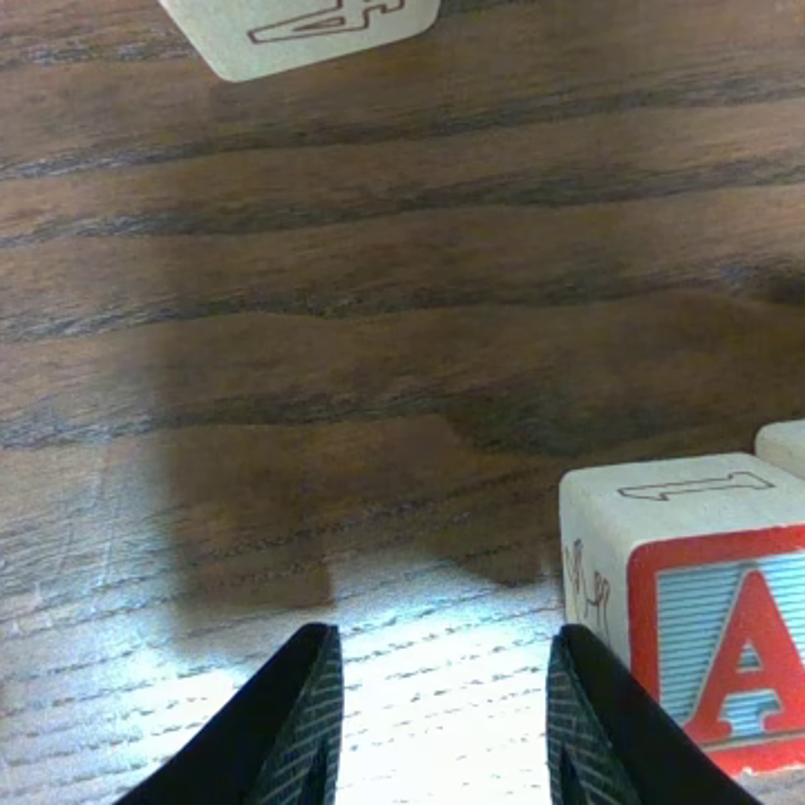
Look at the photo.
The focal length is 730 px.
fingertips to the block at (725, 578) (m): 0.039
